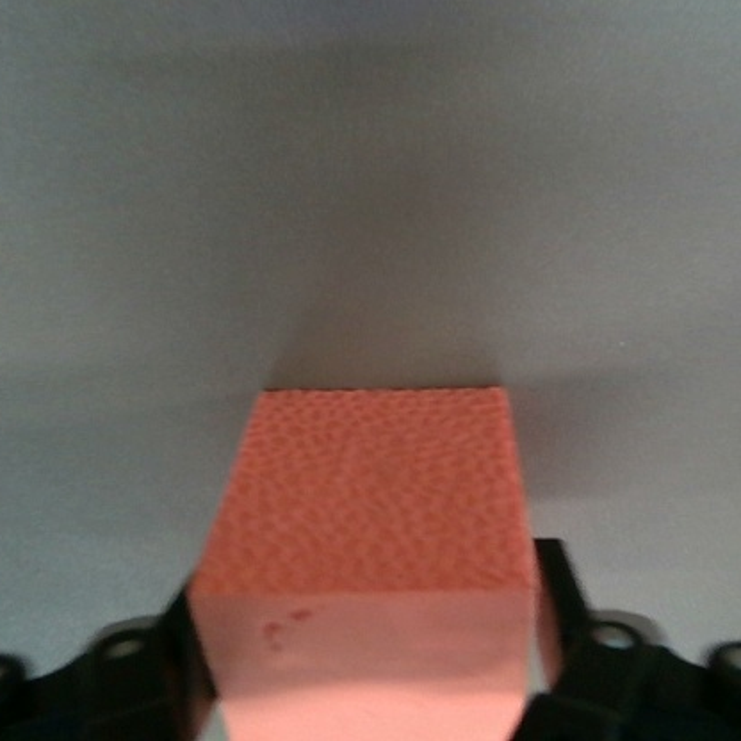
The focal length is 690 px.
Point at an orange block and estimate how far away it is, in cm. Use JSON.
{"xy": [364, 585], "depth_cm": 11.7}
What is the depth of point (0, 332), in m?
0.162
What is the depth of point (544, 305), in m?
0.159
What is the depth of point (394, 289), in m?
0.158
